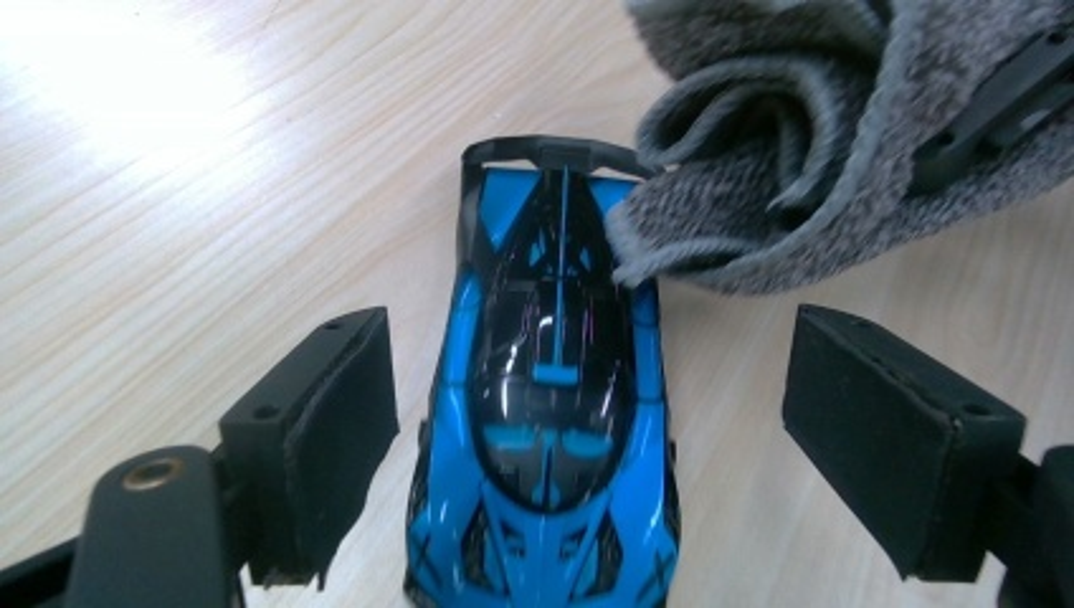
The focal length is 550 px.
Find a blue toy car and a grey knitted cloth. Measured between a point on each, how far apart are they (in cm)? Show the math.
Blue toy car: at (543, 513), depth ≈ 13.3 cm
Grey knitted cloth: at (821, 82), depth ≈ 10.3 cm
Offset across the image ≈ 10.6 cm
Depth offset = 13.3 - 10.3 = 3.0 cm
Distance = sqrt(offset across the image^2 + depth offset^2) = sqrt(10.6^2 + 3.0^2) = 11.0 cm
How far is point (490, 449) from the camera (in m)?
0.138
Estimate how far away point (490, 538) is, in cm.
13.0
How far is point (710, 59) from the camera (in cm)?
11.4
